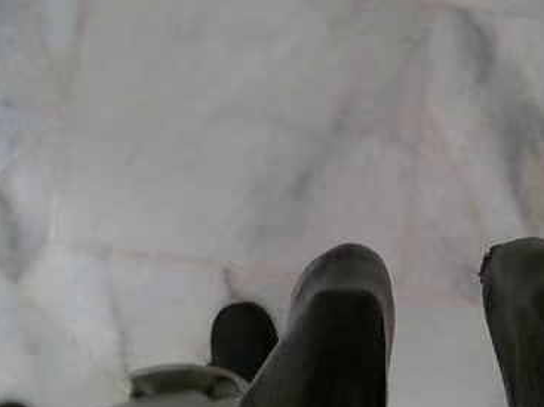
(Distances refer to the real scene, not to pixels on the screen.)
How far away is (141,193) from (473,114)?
361 millimetres

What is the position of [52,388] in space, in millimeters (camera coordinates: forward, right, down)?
(645, -224, 192)

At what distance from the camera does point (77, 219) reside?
654 mm

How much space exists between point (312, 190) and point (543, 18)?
311mm

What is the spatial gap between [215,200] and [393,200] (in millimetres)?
187

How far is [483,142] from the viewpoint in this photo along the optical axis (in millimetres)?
610

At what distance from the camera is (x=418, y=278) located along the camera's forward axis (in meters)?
0.609

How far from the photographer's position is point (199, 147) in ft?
2.111

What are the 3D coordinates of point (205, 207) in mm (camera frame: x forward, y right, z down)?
(640, -68, 5)

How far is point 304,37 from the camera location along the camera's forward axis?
2.085 feet

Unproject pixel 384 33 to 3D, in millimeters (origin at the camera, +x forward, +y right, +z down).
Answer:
(626, 121, -182)

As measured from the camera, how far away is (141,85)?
25.70 inches

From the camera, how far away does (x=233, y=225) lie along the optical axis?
2.084ft

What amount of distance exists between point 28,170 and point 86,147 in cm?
6.5

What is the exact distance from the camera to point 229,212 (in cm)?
63.7

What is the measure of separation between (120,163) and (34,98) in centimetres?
11.5

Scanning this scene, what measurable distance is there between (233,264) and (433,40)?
319mm

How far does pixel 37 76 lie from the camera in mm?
666
